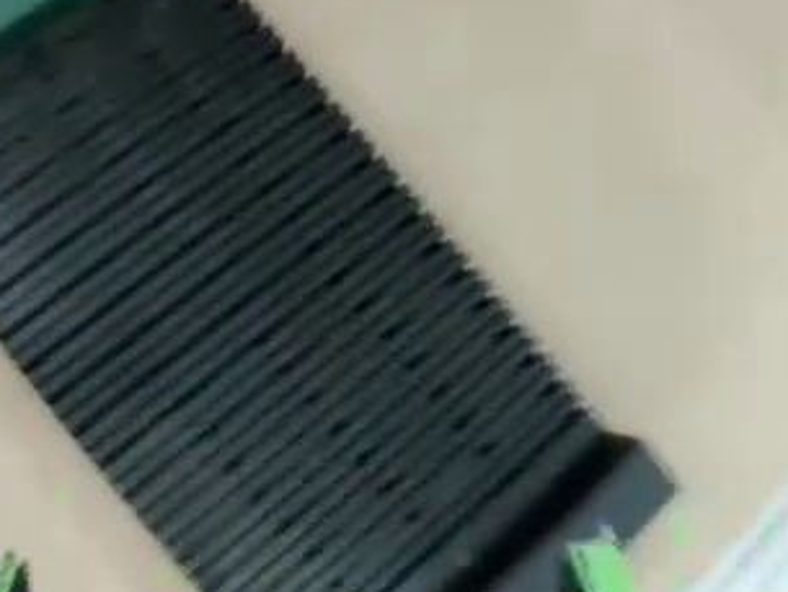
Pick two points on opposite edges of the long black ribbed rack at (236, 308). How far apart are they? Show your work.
Real size: about 17.5 cm
Edges: (19, 362), (327, 98)
Apparent size = sqrt((327 - 19)^2 + (362 - 98)^2) = 406 px
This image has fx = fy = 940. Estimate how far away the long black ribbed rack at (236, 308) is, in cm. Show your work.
Depth = focal length * real size / apparent size = 940 * 17.5 / 406 = 40.5 cm
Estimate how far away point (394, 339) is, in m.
0.387
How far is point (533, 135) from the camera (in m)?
0.447
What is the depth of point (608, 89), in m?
0.463
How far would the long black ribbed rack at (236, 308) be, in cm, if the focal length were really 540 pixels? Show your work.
Depth = focal length * real size / apparent size = 540 * 17.5 / 406 = 23.3 cm
